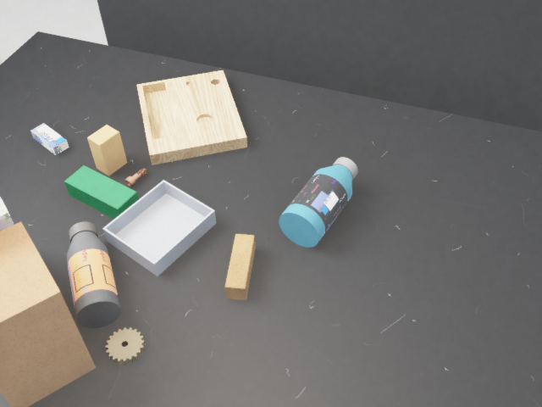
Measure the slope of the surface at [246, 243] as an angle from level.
0°.
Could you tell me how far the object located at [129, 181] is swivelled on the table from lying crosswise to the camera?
52°.
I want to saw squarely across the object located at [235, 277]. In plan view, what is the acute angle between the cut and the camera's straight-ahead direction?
83°.
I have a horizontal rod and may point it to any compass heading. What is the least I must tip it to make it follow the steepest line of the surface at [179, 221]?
0°.
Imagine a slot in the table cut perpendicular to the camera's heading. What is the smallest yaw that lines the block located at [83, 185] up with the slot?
33°.
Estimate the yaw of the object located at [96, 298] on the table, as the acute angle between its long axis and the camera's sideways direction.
71°.
